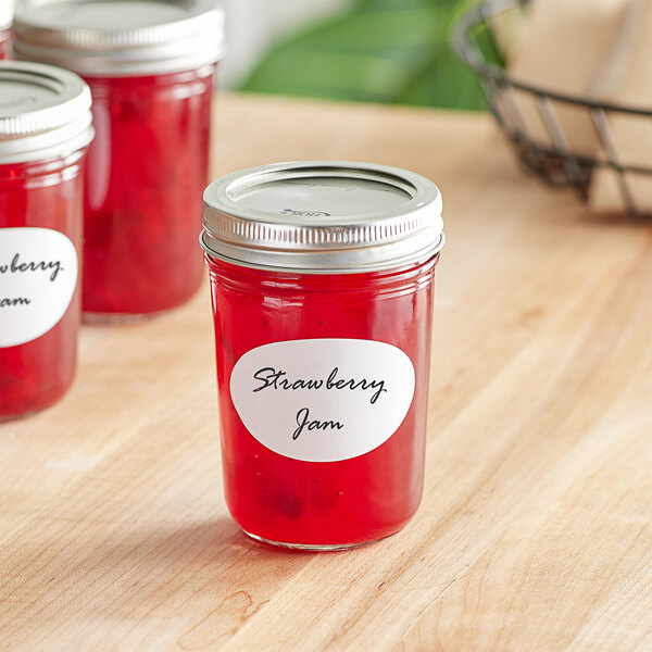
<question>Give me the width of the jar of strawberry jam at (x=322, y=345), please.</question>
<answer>roughly 6.4 centimetres</answer>
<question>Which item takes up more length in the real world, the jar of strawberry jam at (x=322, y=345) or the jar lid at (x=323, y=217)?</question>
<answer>the jar of strawberry jam</answer>
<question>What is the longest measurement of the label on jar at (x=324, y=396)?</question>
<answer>roughly 5.5 centimetres</answer>
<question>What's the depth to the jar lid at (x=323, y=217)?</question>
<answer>roughly 51.2 centimetres</answer>
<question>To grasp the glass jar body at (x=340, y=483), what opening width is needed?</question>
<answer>roughly 6.4 centimetres</answer>
